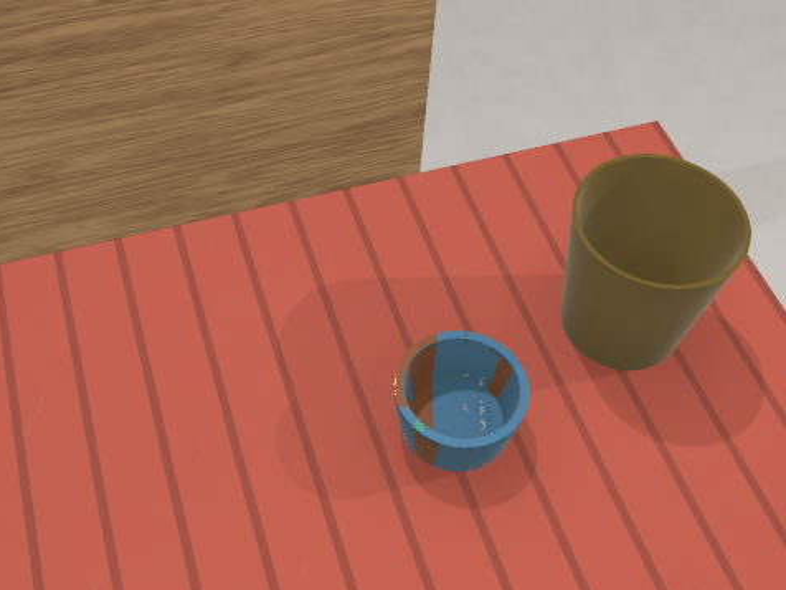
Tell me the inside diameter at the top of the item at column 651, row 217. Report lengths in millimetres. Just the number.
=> 72
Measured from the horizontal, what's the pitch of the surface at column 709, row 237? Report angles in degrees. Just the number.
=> 83
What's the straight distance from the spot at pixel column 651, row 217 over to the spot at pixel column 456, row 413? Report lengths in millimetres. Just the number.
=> 132
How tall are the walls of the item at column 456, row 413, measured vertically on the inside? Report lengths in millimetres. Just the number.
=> 27
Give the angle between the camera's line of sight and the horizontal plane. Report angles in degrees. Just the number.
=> 54
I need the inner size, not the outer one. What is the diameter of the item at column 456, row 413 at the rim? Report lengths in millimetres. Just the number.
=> 50
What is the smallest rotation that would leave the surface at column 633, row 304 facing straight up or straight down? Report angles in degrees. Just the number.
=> 83
